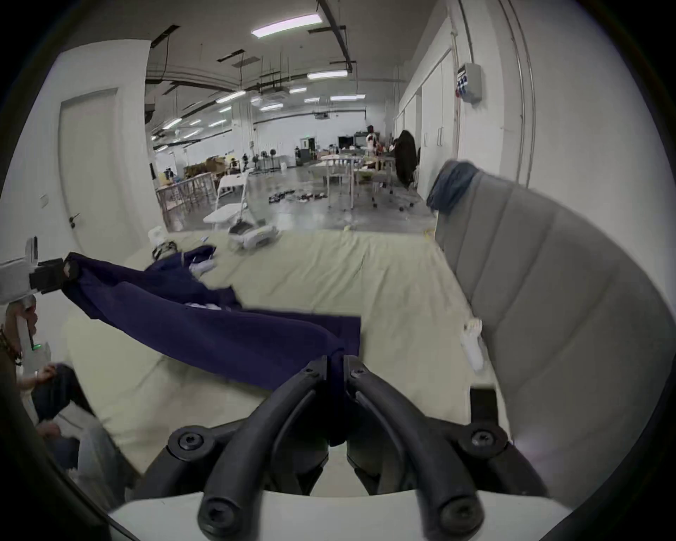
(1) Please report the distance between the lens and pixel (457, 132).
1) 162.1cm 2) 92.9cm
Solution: 1)
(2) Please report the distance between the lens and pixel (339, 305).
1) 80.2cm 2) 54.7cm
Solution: 2)
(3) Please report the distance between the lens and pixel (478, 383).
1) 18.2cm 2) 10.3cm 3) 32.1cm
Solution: 3)
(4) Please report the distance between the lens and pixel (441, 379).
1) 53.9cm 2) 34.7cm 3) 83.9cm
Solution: 2)
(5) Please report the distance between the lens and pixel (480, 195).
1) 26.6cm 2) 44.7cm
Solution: 2)
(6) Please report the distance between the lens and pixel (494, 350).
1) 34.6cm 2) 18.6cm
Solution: 1)
